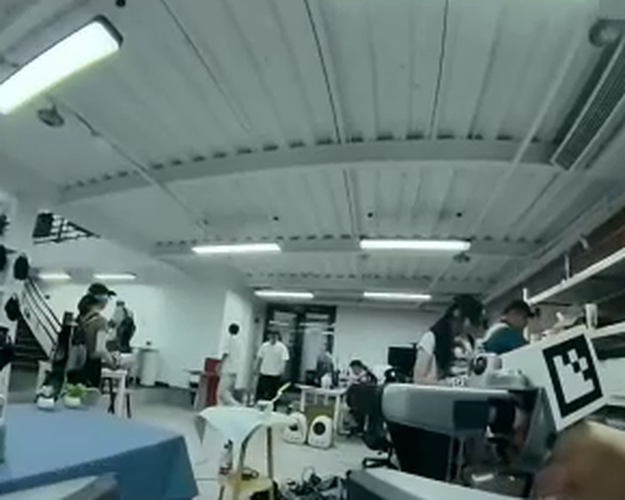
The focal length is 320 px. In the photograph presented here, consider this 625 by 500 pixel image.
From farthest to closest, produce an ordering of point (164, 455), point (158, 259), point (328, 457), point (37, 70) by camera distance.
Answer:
point (158, 259) > point (328, 457) > point (37, 70) > point (164, 455)

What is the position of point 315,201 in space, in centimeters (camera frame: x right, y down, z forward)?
(4.2, -55.2, 379.4)

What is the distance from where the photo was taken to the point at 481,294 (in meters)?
5.68

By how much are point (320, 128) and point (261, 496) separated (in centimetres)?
289.3

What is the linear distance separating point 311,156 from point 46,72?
2009mm

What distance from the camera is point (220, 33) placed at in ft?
5.89

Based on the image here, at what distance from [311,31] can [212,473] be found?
3.32m

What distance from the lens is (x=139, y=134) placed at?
8.601ft

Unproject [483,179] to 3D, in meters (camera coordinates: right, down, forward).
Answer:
(1.629, -0.694, 3.103)

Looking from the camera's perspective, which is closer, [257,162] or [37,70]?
[37,70]

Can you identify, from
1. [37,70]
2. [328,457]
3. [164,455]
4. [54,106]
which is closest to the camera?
[164,455]

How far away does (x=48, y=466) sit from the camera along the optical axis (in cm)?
42.5

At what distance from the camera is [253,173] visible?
289.9cm

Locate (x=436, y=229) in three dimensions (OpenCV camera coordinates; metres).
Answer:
(1.562, -0.282, 4.204)

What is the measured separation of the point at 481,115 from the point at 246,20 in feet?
5.62

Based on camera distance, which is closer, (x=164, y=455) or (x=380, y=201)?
(x=164, y=455)

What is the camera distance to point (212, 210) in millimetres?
4062

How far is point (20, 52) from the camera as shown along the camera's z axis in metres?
1.50

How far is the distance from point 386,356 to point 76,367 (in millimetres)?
4825

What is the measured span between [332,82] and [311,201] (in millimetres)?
1716

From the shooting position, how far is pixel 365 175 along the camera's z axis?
3.26 metres

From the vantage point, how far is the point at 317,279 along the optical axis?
5.74 meters

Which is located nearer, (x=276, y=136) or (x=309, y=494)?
(x=309, y=494)
